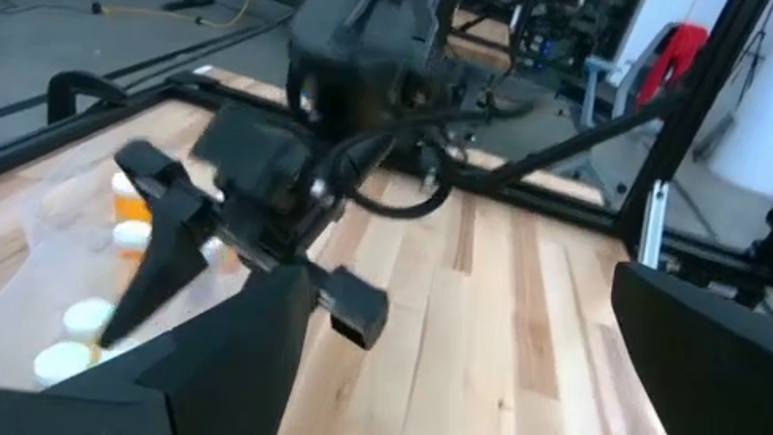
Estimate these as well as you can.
Question: How far left or right of the fingertips is the white cap at pixel (86, 316) (mm)?
Answer: left 210 mm

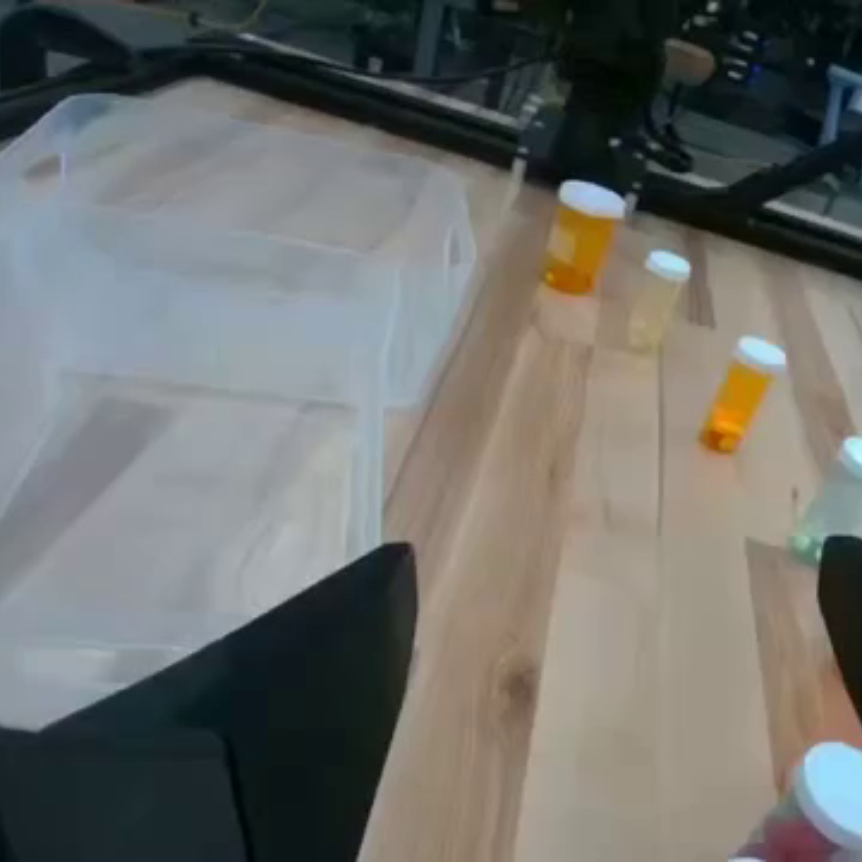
Question: How far left or right of the fingertips is the small orange medicine bottle at pixel (757, 367) (mm)?
Answer: right 100 mm

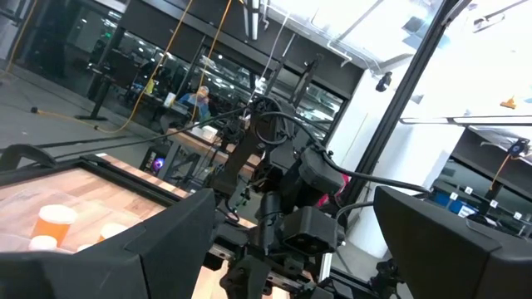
Question: How far left or right of the fingertips is the white cap at pixel (43, 242) (mm)?
Answer: left 298 mm

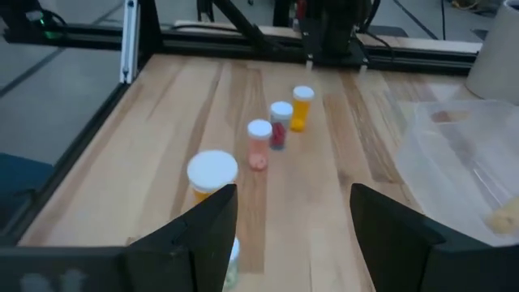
Question: How far left or right of the fingertips is the white cap at pixel (213, 165) (mm)?
Answer: left 53 mm

